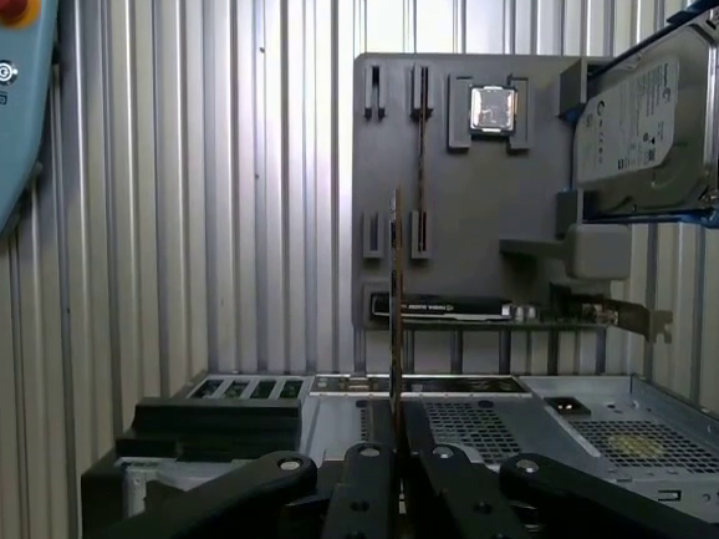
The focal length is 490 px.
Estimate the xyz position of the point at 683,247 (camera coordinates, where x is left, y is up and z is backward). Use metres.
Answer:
(-0.262, 0.018, -0.393)

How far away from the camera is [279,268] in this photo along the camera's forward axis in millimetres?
389

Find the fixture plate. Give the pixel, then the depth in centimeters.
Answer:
(459, 209), 38.2 centimeters

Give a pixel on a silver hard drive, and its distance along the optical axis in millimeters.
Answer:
[653, 122], 279 millimeters

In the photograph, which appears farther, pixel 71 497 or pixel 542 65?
pixel 71 497

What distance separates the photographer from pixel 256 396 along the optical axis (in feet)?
1.118

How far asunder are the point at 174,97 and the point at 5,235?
17.4cm

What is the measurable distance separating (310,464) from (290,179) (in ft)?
0.992

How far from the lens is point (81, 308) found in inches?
15.39

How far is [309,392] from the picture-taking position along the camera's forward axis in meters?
0.350

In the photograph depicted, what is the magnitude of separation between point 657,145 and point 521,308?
12.4cm

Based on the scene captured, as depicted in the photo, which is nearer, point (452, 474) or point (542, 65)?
point (452, 474)

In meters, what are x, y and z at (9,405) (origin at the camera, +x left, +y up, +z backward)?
(0.286, -0.111, -0.398)

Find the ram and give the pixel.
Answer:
(397, 285)

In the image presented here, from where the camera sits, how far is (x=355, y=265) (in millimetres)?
386

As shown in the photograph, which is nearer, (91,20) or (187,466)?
(187,466)

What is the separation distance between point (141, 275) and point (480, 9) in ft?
1.110

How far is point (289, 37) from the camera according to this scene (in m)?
0.378

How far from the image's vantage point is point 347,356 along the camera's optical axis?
1.294ft

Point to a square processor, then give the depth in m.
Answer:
(495, 106), 0.365 m

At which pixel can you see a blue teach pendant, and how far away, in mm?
[0,96], 343 mm

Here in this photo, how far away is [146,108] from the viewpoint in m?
0.380
